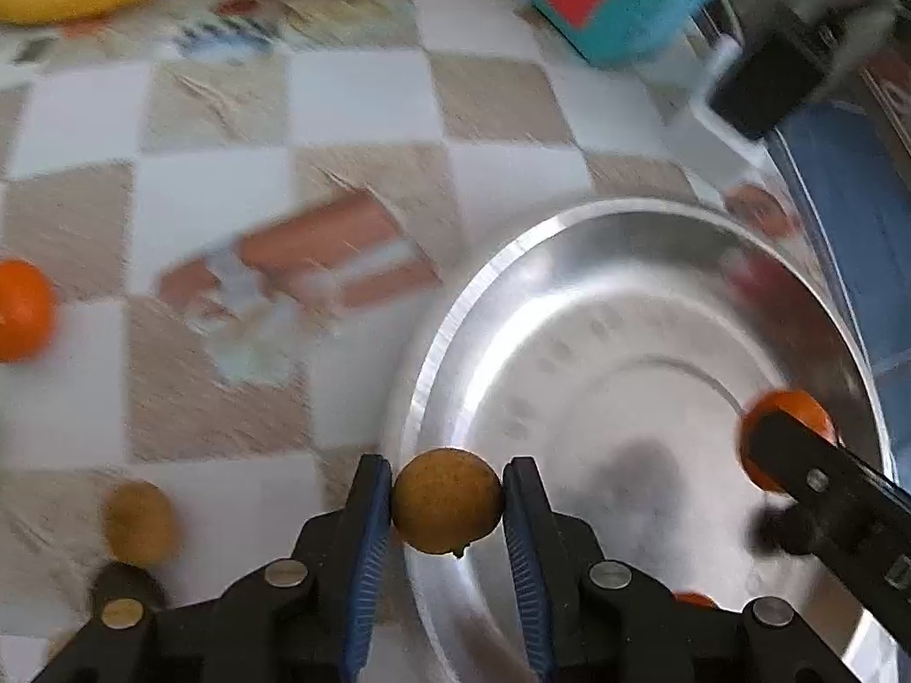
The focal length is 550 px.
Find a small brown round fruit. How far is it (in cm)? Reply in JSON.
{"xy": [447, 498], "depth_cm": 11.1}
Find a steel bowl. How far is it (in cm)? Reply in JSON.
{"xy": [610, 341], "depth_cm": 21.4}
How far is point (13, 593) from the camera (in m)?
0.131
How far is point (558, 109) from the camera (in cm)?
25.5
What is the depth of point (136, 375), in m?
0.170
